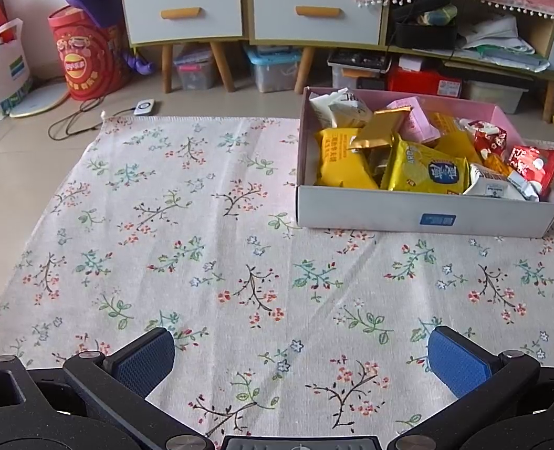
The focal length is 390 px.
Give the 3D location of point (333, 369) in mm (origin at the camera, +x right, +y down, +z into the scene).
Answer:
(38, 99, 255)

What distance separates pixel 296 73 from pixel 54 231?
3.256 feet

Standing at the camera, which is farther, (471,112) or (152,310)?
(471,112)

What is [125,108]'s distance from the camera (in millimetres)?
1192

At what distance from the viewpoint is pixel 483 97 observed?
1104 millimetres

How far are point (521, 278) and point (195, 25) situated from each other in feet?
3.524

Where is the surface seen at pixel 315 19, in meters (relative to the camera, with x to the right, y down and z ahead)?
(0.101, -0.579, 0.991)

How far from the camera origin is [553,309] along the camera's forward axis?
0.270 metres

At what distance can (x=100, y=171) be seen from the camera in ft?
1.398

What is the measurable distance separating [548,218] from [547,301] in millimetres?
83

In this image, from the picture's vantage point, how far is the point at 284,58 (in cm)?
113.4

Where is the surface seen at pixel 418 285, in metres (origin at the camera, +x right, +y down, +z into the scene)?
(0.113, 0.048, 0.297)

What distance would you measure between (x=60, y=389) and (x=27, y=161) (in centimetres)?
126.4

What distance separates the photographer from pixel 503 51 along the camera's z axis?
945 mm

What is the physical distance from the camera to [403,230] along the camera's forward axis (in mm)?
335

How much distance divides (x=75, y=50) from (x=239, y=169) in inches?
44.40

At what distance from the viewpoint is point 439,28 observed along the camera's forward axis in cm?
94.1

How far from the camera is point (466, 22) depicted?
3.234 feet

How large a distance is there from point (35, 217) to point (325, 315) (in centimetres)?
91.5

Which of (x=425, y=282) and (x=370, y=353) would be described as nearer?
(x=370, y=353)

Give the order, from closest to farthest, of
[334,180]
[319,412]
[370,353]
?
[319,412] < [370,353] < [334,180]

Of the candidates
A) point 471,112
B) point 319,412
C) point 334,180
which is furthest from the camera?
point 471,112

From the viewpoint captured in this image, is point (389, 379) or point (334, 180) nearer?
point (389, 379)
